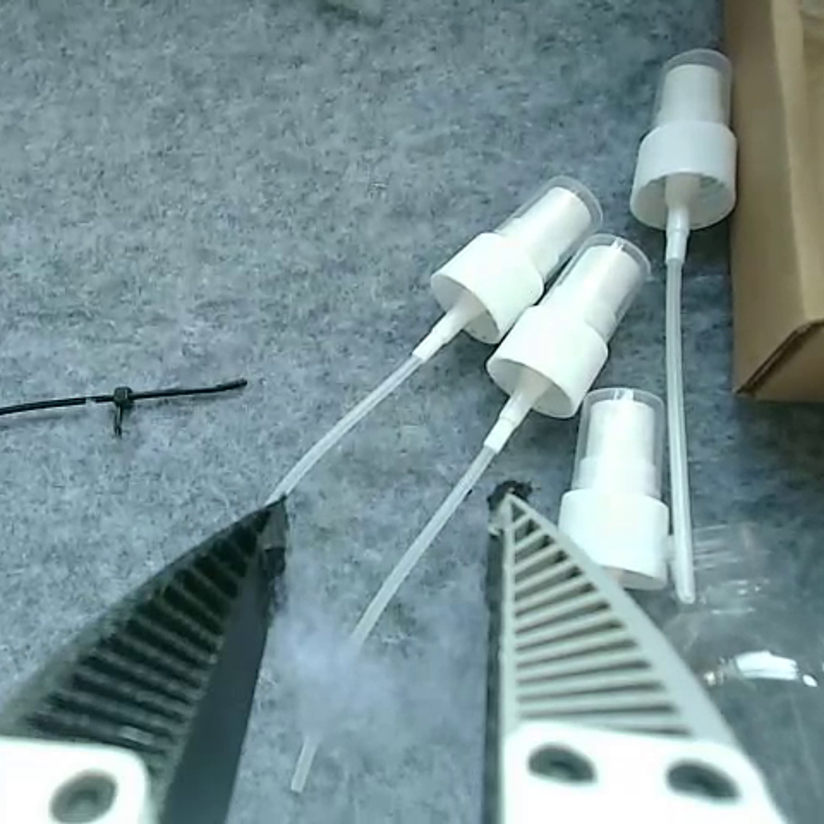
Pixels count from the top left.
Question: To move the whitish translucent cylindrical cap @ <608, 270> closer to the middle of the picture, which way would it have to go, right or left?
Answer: Left.

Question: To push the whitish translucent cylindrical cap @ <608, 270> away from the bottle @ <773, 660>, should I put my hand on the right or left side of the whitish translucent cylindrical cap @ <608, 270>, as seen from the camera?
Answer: Right.

